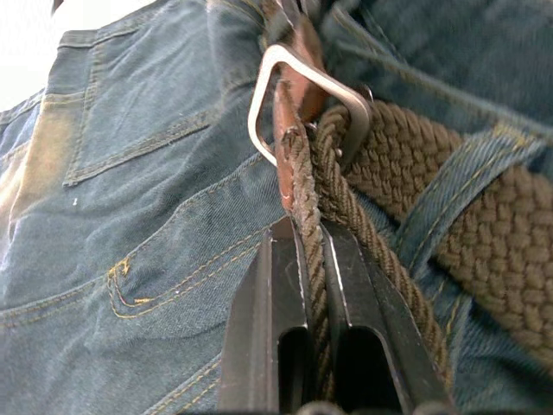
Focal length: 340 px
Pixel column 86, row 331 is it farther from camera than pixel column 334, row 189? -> Yes
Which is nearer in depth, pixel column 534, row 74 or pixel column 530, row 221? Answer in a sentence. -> Of pixel column 534, row 74 and pixel column 530, row 221, the camera is closer to pixel column 530, row 221.
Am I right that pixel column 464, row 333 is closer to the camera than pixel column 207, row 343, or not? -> Yes
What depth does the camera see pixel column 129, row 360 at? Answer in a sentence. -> The estimated depth of pixel column 129, row 360 from the camera is 156 mm.
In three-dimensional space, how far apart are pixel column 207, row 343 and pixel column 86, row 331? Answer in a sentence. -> The distance of pixel column 207, row 343 from pixel column 86, row 331 is about 81 mm.
